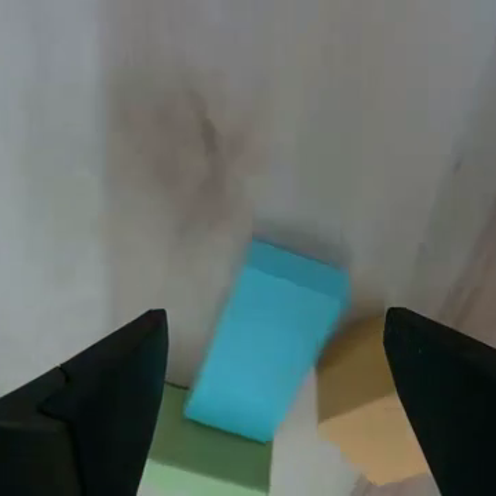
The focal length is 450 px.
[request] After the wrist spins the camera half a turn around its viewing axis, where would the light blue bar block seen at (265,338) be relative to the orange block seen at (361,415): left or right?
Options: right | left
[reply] right
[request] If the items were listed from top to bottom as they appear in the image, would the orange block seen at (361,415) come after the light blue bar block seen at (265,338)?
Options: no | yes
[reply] yes
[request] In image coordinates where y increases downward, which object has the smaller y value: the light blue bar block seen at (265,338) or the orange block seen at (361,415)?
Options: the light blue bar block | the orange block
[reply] the light blue bar block
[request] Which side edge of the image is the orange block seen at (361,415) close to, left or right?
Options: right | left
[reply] right
